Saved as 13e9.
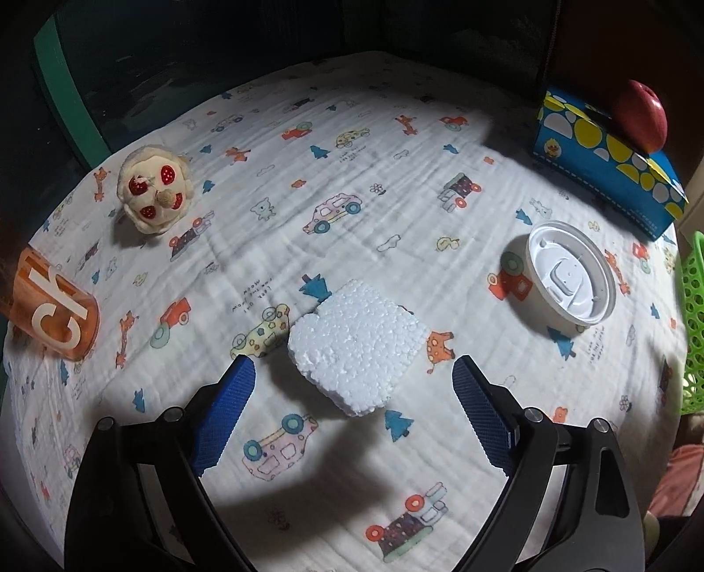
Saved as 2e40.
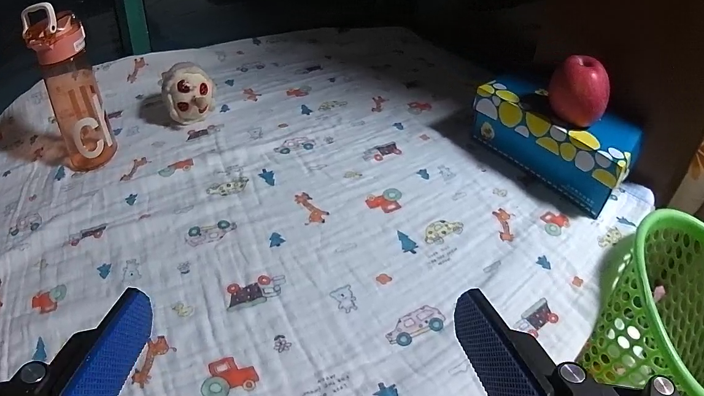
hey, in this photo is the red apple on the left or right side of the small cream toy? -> Right
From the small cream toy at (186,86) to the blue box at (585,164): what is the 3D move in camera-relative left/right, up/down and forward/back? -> Right 488mm, down 113mm and back 151mm
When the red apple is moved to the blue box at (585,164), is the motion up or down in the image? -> Down
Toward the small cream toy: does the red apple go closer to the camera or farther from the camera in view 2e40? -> Farther
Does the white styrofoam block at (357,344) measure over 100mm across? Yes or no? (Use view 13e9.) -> No
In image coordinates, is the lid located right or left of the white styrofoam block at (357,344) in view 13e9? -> Right
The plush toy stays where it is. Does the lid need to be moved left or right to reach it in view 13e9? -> Left
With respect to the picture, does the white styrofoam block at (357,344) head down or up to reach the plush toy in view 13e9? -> Up
